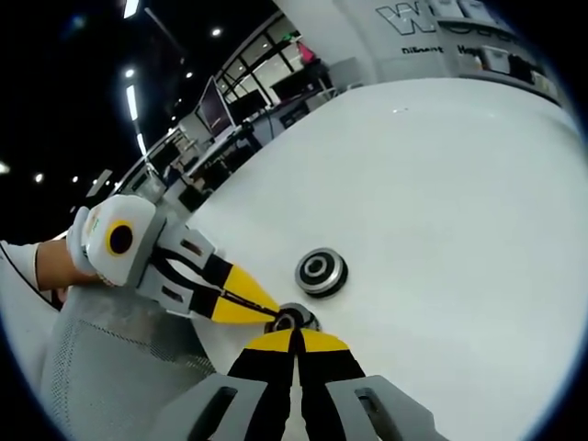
How far is the free wheel seen at (322, 272) to the spot at (404, 179)?

6.0 in

What's the difference between how far the spot at (268, 186) is and how far the spot at (409, 260) is from the camera?

9.1 in

Report the depth value at the spot at (248, 286).

5.5 in

How distant is the spot at (368, 310) from the spot at (231, 282)?

4.2 in

Q: distance between the spot at (409, 260) and the spot at (305, 89)?

112.8 in

